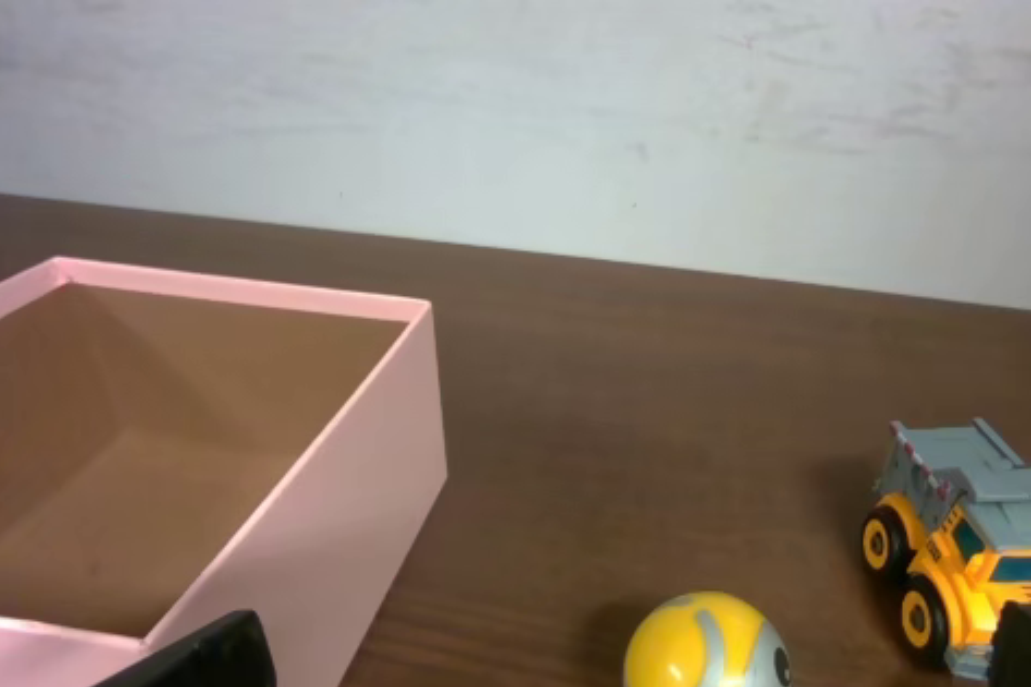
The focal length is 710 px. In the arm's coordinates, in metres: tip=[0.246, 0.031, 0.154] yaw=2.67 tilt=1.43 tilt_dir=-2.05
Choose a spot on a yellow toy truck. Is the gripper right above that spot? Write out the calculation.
Yellow toy truck: pixel (971, 537)
Where the gripper would land: below the image
Gap right in the image: about 0.140 m
Gap up in the image: about 0.134 m
Image right, in the arm's axes = (cos(yaw), sin(yaw)) = (cos(2.67), sin(2.67)) = (-0.891, 0.454)
Image up, in the arm's axes = (-sin(yaw), cos(yaw)) = (-0.454, -0.891)
Move = gap right * image right + gap up * image up = 0.140 * (-0.891, 0.454) + 0.134 * (-0.454, -0.891) = (-0.186, -0.056) m
Target = tip + move = (0.246, 0.031) + (-0.186, -0.056) = (0.060, -0.025) m
Length of the move = sqrt((-0.186)^2 + (-0.056)^2) = 0.194 m
Lined up (within 0.02 m)? 0.194 >= 0.02, so no
